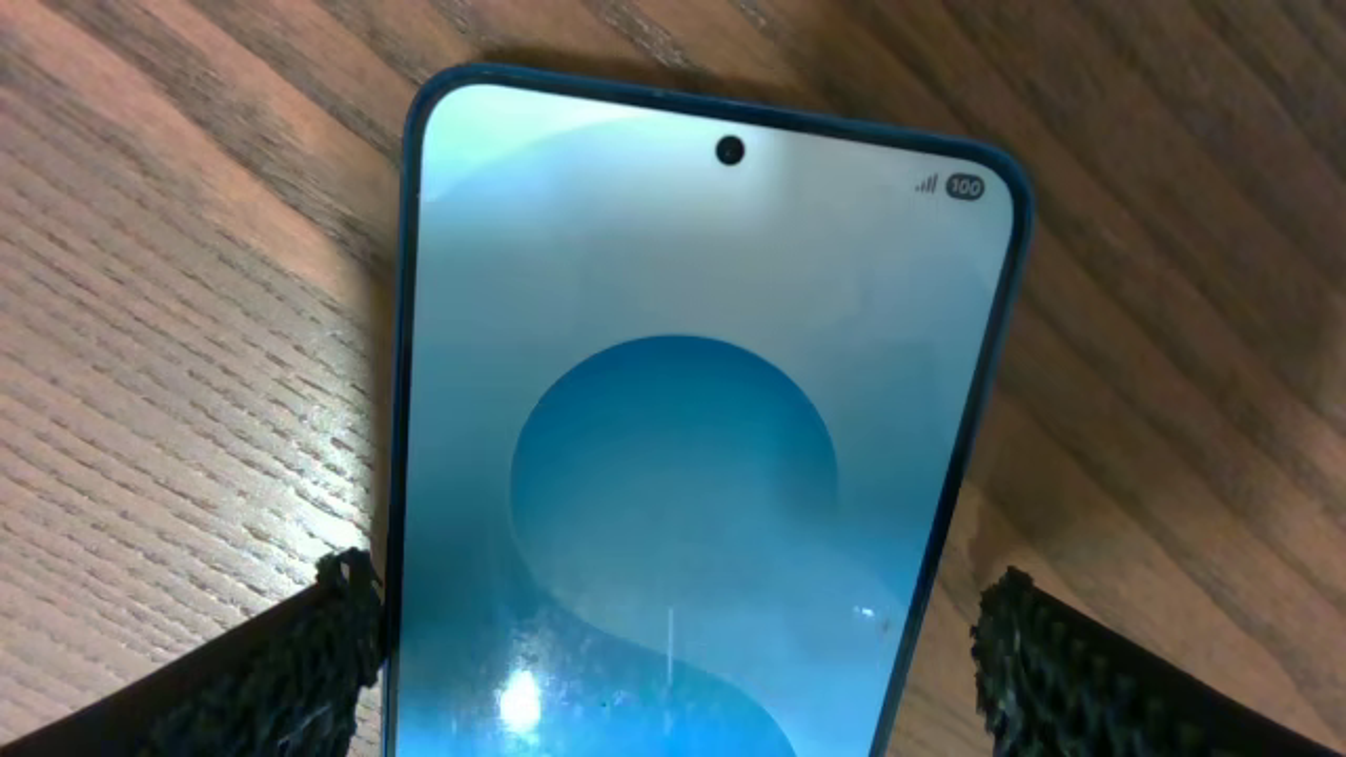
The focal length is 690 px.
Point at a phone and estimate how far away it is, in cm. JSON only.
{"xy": [707, 276], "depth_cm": 8.9}
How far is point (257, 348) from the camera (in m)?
0.095
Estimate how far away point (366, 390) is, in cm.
9.7
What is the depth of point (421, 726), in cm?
10.3
